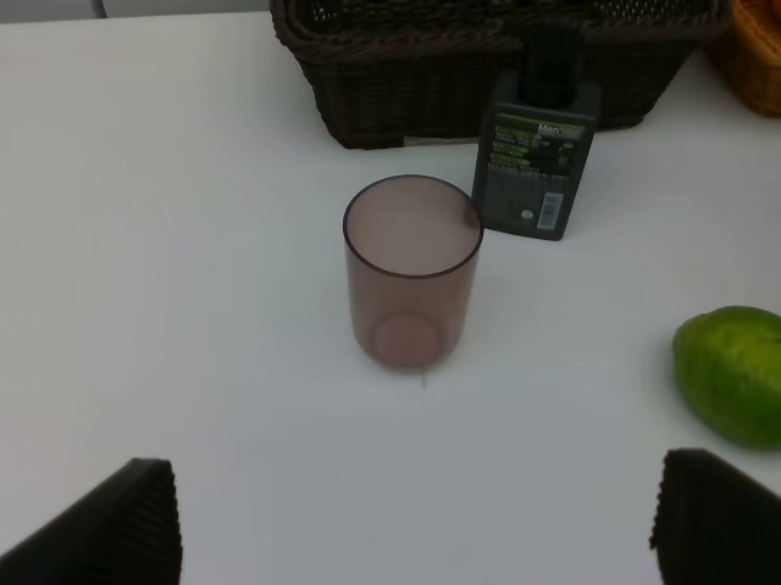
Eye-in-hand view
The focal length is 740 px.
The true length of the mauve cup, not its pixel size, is 10.6 centimeters.
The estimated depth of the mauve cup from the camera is 38.9 centimeters.
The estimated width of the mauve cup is 6.1 centimeters.
